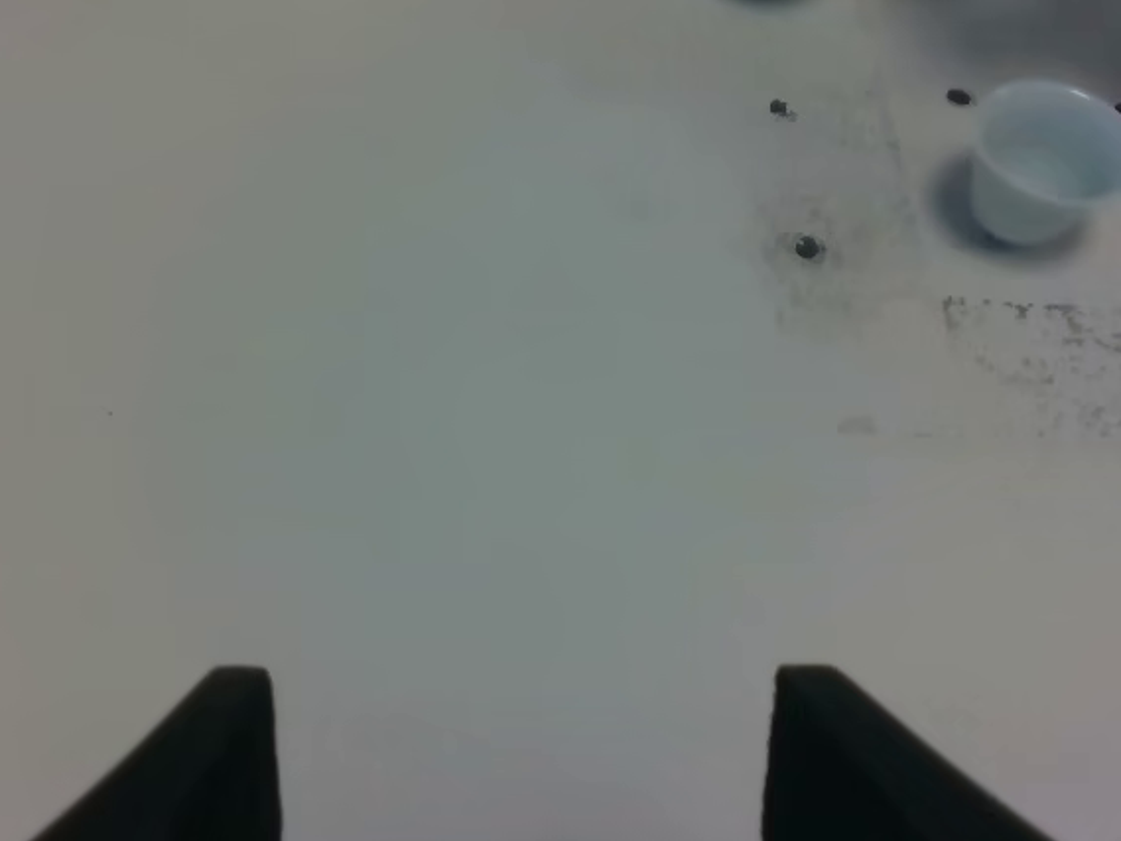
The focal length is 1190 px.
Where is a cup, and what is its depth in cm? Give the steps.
Pixel: (1049, 140)
Endpoints: (1046, 81), (1046, 241)
Span in the image = 241 − 81 = 160 px
Physical span ≈ 5.9 cm
Distance = focal length × physical span ÷ span in the image = 1190 × 5.9 ÷ 160 = 43.9 cm
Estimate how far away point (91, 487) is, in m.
0.386
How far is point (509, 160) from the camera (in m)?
0.473
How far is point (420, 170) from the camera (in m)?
0.468
